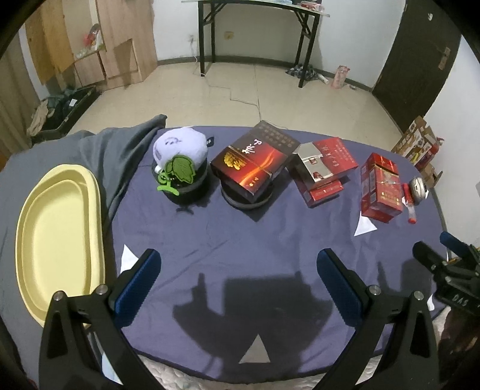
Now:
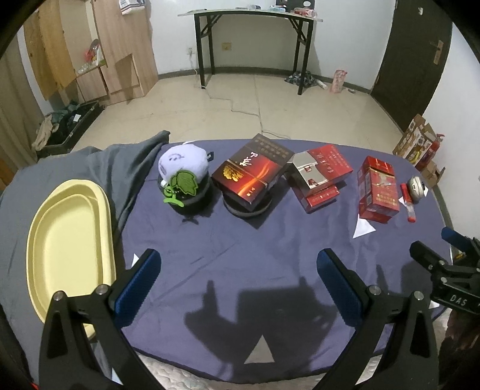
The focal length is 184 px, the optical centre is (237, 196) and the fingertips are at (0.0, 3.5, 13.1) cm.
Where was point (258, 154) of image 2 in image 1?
[262, 141]
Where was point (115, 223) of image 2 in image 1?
[106, 211]
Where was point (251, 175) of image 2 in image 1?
[254, 163]
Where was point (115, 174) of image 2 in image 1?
[108, 159]
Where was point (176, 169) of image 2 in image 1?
[172, 154]
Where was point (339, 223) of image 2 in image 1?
[341, 220]
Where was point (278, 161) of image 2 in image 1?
[284, 150]
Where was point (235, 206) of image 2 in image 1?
[234, 196]
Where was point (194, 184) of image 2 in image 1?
[191, 171]
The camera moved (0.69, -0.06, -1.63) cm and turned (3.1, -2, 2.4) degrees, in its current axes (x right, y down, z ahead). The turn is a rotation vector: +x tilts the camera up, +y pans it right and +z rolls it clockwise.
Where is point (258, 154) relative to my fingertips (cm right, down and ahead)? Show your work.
Same point in image 1: (262, 141)
Lens distortion: small
Corrected for the turn = (262, 141) rotated by (-3.1, 2, -2.4) degrees = (266, 150)
Shift in x = 266 - 258 = 8 px, too small to triangulate
Depth ≈ 21.1 cm
Right of the camera ≈ 2.6 cm
Down from the camera ≈ -4.9 cm
From the fingertips = (right, down, depth) - fingertips = (2.6, -4.9, 21.1) - (0.0, 3.5, 13.1) = (2.6, -8.4, 8.0) cm
Between the fingers? no
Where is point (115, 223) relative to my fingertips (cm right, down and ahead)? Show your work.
Same point in image 1: (106, 211)
Lens distortion: too large to triangulate
Depth ≈ 23.7 cm
Right of the camera ≈ -18.7 cm
Down from the camera ≈ 4.3 cm
From the fingertips = (right, down, depth) - fingertips = (-18.7, 4.3, 23.7) - (0.0, 3.5, 13.1) = (-18.7, 0.8, 10.6) cm
Between the fingers? no
